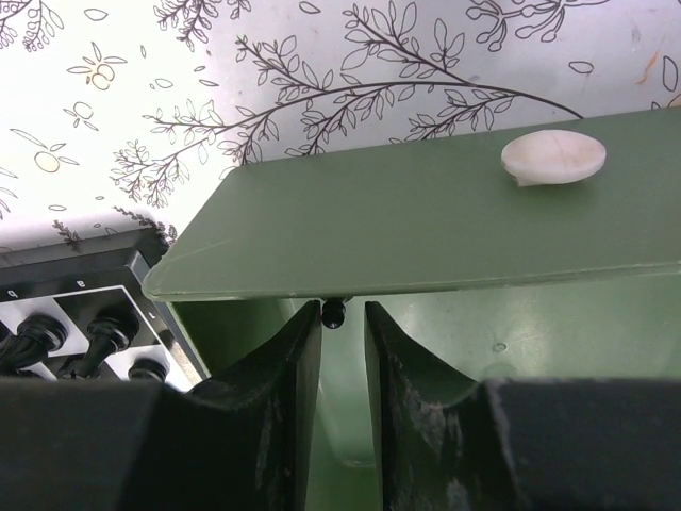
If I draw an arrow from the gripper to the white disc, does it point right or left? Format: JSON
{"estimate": "right"}

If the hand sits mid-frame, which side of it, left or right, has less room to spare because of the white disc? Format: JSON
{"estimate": "right"}

